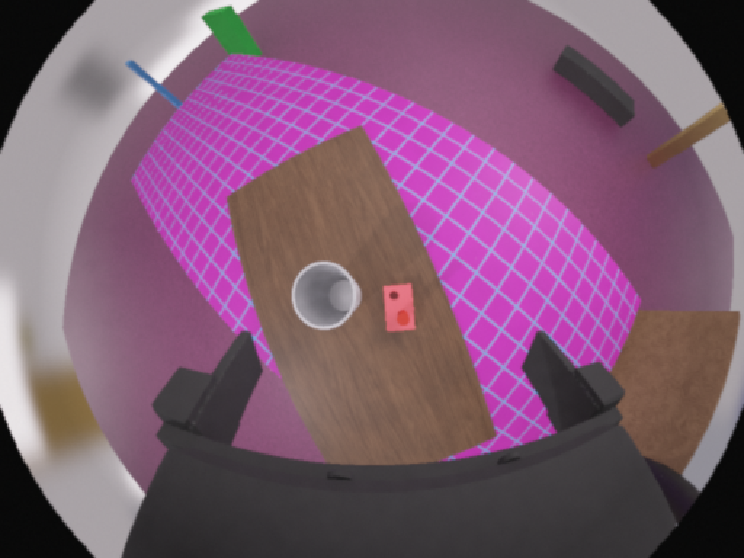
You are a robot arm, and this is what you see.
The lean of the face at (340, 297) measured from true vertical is 90 degrees.
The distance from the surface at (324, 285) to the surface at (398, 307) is 0.11 m.
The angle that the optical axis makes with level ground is 82 degrees.
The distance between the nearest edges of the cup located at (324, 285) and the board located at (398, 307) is 0.03 m.
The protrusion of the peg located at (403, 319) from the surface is 0.07 m.
